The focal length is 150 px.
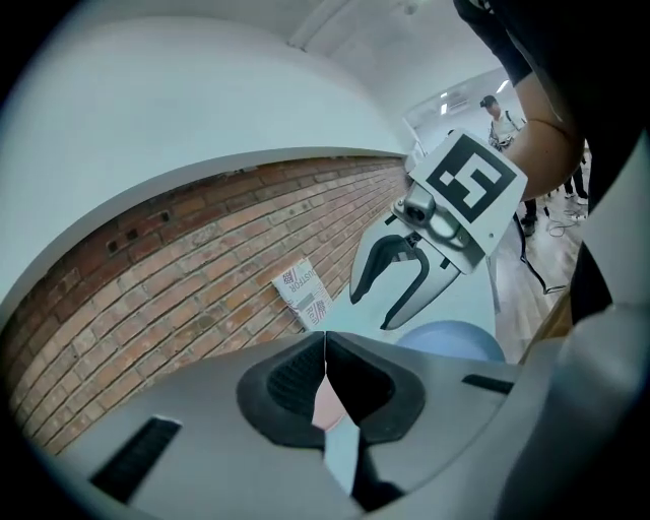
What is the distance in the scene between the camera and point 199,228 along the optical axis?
41.1 cm

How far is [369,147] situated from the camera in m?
1.058

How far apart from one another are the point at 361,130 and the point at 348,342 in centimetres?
146.1

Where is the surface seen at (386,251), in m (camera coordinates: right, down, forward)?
(0.070, -0.002, 0.171)

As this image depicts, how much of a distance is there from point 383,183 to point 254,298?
1558 mm

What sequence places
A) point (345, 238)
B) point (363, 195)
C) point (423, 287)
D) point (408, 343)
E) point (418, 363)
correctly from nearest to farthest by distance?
point (418, 363), point (423, 287), point (408, 343), point (345, 238), point (363, 195)

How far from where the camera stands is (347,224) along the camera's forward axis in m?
0.918

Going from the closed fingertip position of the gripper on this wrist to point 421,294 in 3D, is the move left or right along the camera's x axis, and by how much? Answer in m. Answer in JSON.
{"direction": "right", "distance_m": 0.084}

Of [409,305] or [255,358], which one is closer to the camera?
[255,358]

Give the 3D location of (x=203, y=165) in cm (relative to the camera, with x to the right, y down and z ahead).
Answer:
(-36.0, -25.8, 33.9)

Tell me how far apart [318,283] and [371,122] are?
1.712 m

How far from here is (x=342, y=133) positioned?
0.831 m

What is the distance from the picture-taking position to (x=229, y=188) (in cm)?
49.1

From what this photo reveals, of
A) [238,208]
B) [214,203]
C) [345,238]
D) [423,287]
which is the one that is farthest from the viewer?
[345,238]

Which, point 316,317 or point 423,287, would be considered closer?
point 423,287

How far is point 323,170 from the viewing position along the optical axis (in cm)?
86.1

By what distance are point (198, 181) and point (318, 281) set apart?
0.609m

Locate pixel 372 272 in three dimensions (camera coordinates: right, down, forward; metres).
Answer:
(0.055, 0.024, 0.177)

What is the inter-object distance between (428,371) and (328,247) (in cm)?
73.7

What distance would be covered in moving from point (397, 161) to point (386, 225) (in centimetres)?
266.2

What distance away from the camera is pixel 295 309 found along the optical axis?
554mm

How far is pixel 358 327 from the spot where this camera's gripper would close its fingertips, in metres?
0.424

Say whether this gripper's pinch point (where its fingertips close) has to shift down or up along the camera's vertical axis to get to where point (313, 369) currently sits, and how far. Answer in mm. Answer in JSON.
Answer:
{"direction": "down", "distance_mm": 18}

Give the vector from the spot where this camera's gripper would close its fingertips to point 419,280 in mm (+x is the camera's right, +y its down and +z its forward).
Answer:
(83, -26, 24)

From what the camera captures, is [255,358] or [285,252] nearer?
[255,358]

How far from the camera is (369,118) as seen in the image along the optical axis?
1.277m

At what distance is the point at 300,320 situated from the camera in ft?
1.880
